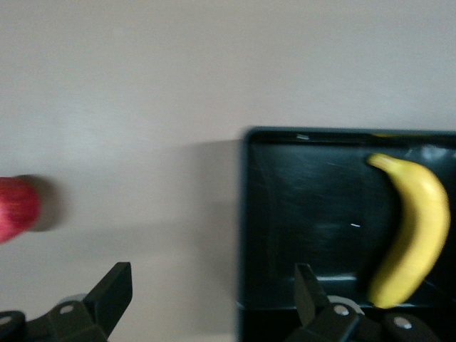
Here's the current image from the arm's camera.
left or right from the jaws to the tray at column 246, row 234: right
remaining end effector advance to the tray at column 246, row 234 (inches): 7.0
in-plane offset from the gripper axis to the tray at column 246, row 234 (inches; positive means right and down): (1.2, 1.1)
